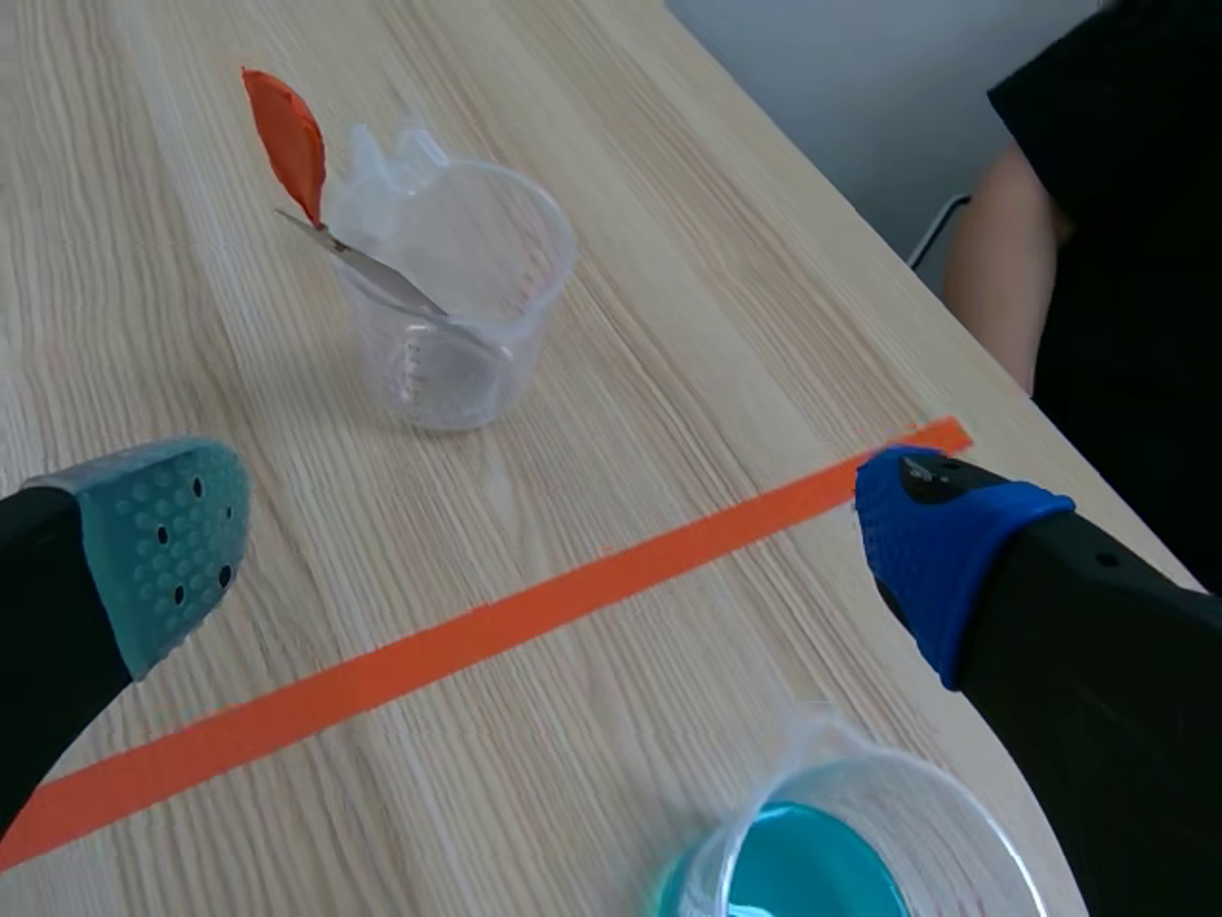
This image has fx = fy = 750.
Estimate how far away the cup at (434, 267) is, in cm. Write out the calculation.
Actual size ~ 10.8 cm
Edges: (381, 402), (476, 162)
Size in pixels = sqrt((476 - 381)**2 + (402 - 162)**2) = 258 px
Distance from the camera = focal length * actual size / size in pixels = 750 * 10.8 / 258 = 31.4 cm
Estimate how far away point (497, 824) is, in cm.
25.3
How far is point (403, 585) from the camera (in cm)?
29.2
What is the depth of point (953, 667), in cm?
9.5
